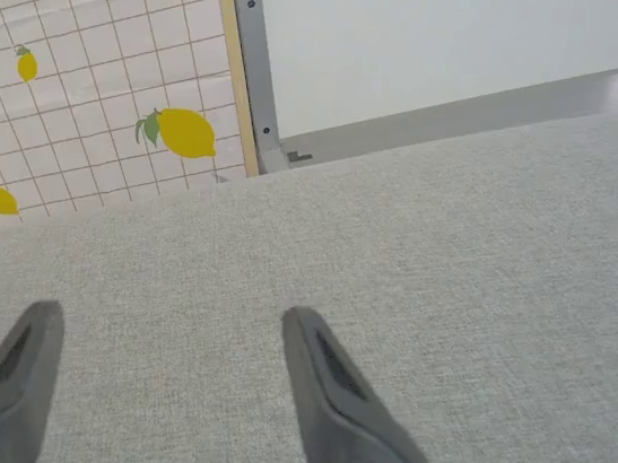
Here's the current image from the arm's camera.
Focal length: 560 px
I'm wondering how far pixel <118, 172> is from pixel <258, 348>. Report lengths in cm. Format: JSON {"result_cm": 68.5}
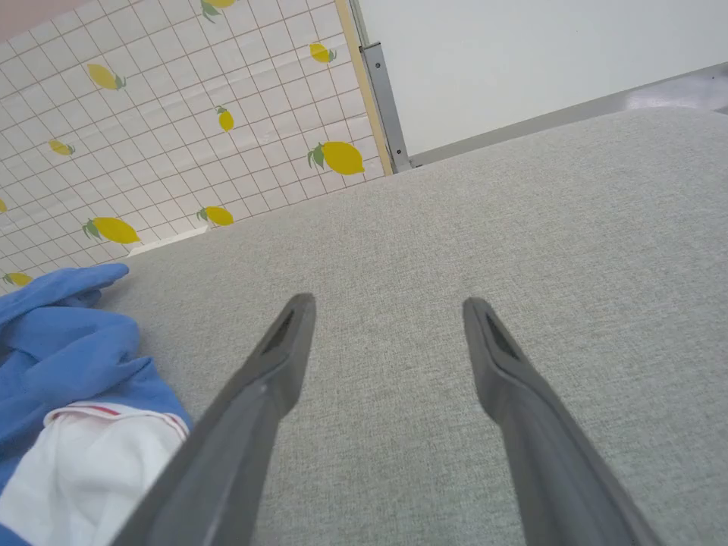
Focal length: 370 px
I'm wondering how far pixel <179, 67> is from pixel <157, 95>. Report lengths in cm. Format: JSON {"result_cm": 7.4}
